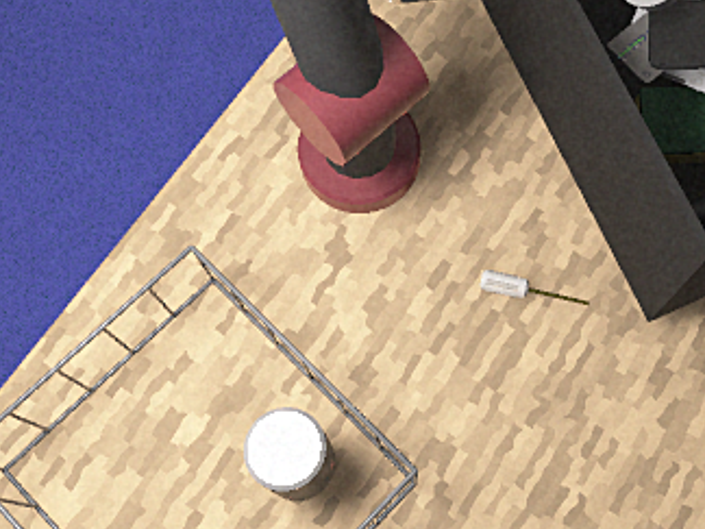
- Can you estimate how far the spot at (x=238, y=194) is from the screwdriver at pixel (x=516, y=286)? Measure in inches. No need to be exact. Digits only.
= 11
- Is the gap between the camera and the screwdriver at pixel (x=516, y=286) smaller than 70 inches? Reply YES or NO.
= YES.
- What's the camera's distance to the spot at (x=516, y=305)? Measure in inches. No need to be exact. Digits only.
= 40
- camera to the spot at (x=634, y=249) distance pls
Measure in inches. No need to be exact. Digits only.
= 38
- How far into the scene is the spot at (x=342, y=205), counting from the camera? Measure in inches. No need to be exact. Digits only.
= 41
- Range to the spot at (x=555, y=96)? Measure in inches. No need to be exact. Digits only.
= 39
